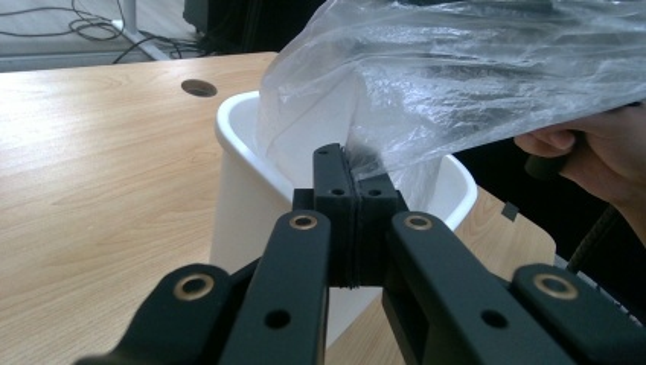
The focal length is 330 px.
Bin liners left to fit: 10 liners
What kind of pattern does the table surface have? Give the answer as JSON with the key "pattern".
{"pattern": "wood grain"}
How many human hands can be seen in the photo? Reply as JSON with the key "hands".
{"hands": 1}
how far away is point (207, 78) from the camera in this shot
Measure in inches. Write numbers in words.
twenty inches
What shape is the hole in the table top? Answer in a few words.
Round
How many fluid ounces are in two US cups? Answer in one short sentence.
Two US cups hold 16 US fluid ounces.
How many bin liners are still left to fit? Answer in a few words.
10 liners
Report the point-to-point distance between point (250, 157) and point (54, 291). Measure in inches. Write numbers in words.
eight inches
